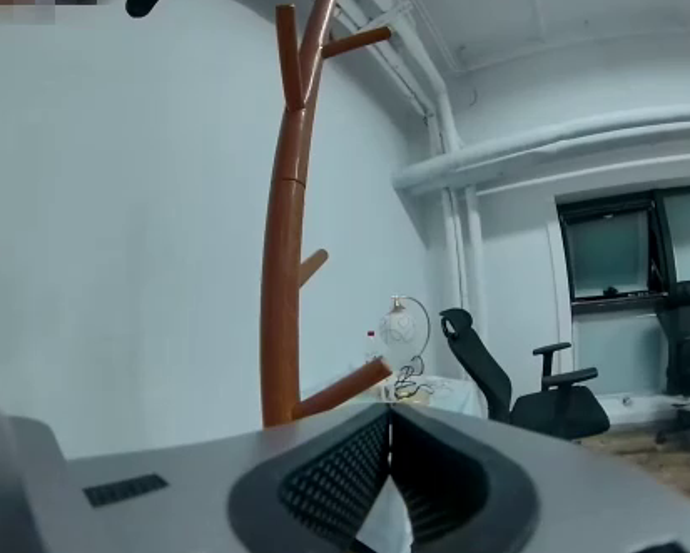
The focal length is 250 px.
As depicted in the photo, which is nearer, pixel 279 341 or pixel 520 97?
pixel 279 341

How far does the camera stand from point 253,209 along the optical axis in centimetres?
89.4

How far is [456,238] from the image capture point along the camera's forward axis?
1.61 meters

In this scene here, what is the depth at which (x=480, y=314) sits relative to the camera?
1.48 meters

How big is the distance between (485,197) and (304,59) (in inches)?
70.57

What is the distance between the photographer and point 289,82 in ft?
0.63

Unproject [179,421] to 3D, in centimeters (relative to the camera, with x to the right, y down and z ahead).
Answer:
(-48.7, 40.4, 61.8)

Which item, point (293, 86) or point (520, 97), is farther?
point (520, 97)

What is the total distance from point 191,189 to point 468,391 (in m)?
1.16

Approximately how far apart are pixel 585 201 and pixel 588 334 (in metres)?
1.00

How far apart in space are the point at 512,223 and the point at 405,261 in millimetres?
816

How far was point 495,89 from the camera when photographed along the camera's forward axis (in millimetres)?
1395

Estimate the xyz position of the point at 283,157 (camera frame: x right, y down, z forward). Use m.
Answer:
(-0.054, -0.099, 0.204)

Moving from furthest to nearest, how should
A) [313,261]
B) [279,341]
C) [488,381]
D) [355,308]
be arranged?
[355,308]
[488,381]
[313,261]
[279,341]

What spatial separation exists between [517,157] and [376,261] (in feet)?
3.47

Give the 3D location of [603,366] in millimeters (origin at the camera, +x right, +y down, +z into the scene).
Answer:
(1842, 670, 1174)

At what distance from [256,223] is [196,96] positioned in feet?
1.66

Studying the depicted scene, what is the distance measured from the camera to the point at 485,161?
126.1 cm

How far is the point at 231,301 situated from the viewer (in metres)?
0.80

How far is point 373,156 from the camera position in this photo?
1.52 m

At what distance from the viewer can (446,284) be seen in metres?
1.66

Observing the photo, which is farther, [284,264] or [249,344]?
[249,344]

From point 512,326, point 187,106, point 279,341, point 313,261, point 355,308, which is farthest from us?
point 512,326
